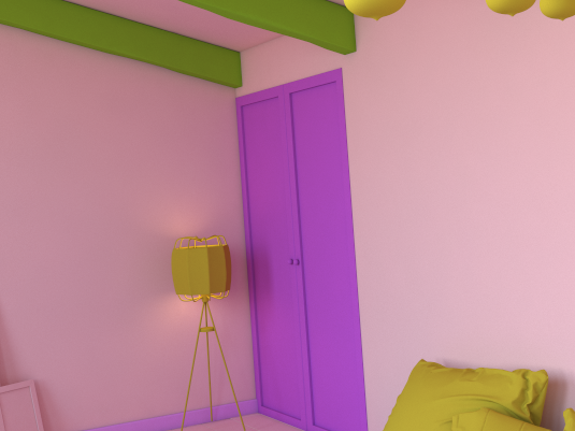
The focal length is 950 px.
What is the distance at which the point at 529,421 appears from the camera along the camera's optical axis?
4.63m

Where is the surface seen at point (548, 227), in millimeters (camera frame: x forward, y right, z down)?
(4735, 1297, 57)

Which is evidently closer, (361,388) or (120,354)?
(361,388)

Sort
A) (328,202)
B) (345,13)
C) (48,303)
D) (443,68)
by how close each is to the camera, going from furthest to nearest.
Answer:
(48,303) → (328,202) → (345,13) → (443,68)

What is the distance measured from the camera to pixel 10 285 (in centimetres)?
694

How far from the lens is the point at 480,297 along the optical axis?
524 cm

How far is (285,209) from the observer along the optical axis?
7219 mm

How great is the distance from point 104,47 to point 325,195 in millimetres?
2046

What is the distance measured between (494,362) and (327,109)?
222 centimetres

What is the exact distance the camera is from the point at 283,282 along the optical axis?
7337mm

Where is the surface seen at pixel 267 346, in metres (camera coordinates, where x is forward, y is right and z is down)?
(7.67, -0.16, 1.04)

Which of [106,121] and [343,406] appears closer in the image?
[343,406]

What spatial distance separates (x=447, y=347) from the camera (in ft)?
18.2

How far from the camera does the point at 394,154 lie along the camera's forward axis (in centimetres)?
586

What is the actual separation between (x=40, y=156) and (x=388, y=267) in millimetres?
2779

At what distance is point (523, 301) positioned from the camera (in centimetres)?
494

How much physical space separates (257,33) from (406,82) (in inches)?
69.5

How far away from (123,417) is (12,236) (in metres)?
1.61

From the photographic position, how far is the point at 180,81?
758 centimetres

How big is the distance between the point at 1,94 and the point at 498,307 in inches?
155

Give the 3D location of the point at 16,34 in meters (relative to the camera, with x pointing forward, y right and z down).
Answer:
(6.97, -2.00, -1.33)

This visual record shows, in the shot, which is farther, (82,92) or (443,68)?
(82,92)

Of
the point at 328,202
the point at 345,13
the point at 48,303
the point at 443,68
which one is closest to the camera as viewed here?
the point at 443,68
